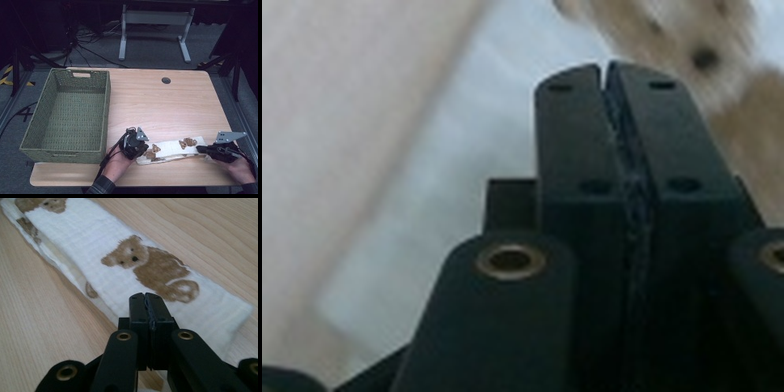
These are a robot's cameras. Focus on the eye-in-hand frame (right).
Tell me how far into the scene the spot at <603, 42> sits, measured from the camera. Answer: 155 millimeters
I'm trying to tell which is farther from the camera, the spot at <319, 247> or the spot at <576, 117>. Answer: the spot at <319, 247>
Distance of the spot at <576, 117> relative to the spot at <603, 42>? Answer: 58 millimeters
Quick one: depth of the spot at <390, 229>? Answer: 142 millimeters
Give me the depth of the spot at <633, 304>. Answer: 85 millimeters
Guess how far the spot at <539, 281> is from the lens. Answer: 74 millimeters
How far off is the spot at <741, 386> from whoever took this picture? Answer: 76 millimeters
